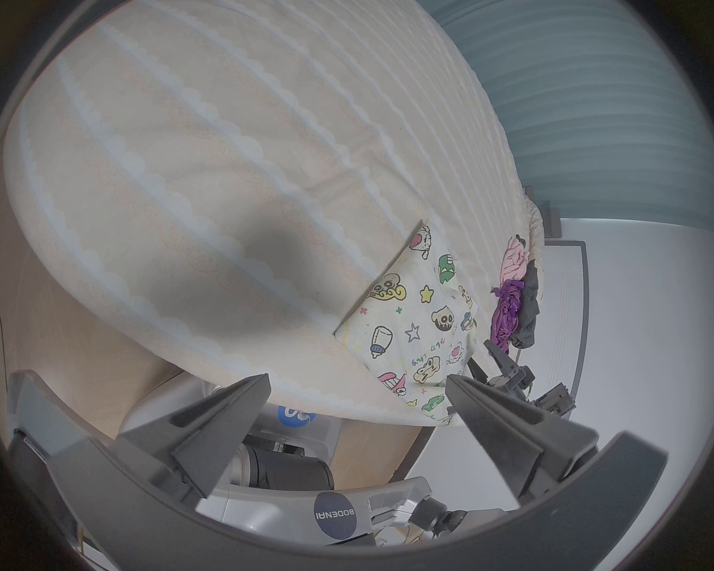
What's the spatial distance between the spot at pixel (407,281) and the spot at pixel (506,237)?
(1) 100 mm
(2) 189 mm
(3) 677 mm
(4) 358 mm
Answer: 3
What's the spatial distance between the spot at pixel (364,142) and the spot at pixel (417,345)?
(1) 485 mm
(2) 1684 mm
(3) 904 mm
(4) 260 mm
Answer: 4
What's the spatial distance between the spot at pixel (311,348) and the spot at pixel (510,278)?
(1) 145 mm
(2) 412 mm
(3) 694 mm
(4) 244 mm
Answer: 3
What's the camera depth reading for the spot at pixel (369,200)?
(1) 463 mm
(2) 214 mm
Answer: 2
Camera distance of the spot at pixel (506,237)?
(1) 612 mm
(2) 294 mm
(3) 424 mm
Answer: 1
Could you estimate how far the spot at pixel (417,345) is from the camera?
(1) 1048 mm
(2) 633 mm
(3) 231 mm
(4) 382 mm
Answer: 3
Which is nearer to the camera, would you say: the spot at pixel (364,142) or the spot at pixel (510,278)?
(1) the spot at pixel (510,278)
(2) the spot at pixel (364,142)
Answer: 2
